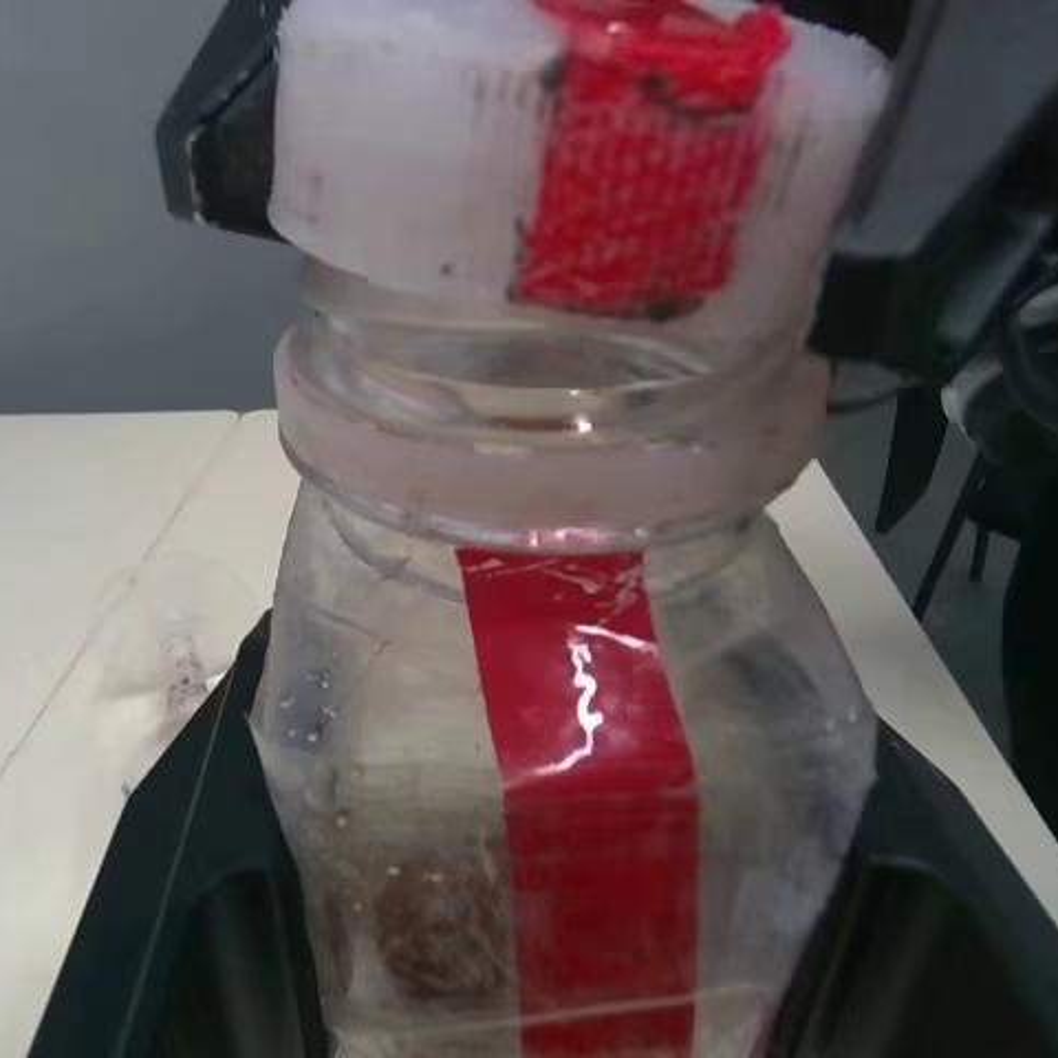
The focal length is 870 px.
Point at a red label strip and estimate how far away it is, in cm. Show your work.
Position in the image: (598, 843)
Edge pixels: (505, 812), (693, 787)
Span in the image = √((693 - 505)² + (812 - 787)²) = 190 px
Actual span ≈ 1.2 cm
Depth = focal length · actual span / span in the image = 870 · 1.2 / 190 = 5.5 cm
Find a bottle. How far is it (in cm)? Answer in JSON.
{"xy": [530, 902], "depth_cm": 5.8}
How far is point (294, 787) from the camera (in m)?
0.061
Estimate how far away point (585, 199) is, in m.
0.057
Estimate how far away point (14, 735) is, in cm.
35.7
